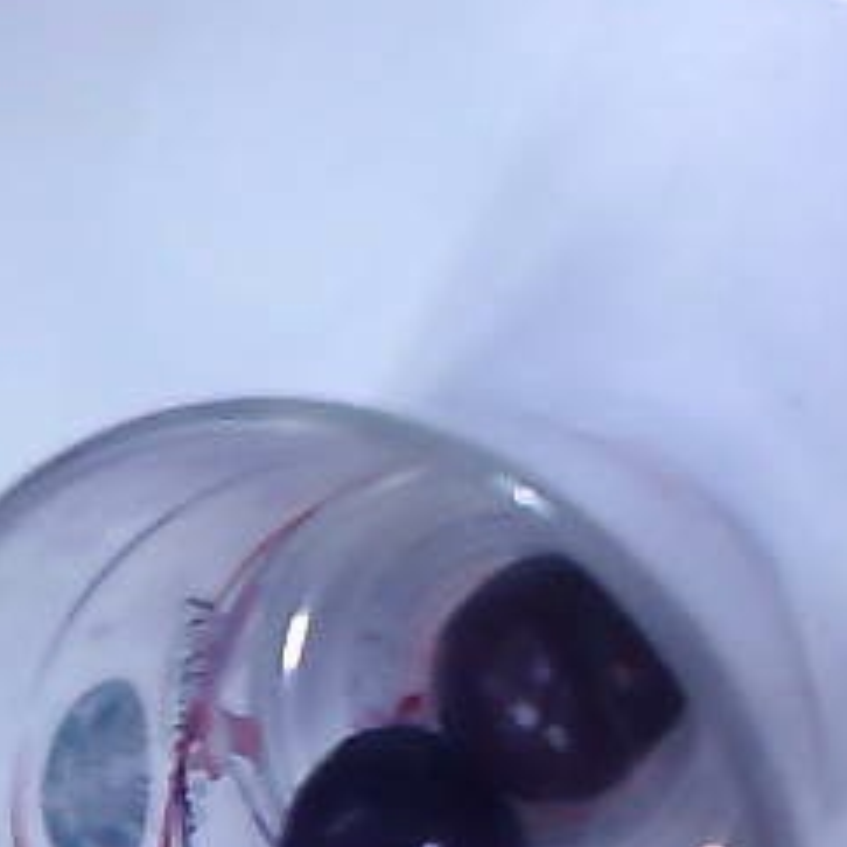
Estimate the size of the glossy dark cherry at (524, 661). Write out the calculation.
Actual size ≈ 2.5 cm
Edge pixels: (470, 600), (624, 772)
Size in pixels = √((624 - 470)² + (772 - 600)²) = 231 px
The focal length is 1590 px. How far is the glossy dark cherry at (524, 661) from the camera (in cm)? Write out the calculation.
Depth = focal length · actual size / size in pixels = 1590 · 2.5 / 231 = 17.2 cm
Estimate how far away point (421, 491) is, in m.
0.203
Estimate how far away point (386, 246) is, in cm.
21.6
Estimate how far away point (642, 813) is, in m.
0.191
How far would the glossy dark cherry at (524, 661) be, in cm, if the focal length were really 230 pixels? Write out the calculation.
Depth = focal length · actual size / size in pixels = 230 · 2.5 / 231 = 2.5 cm
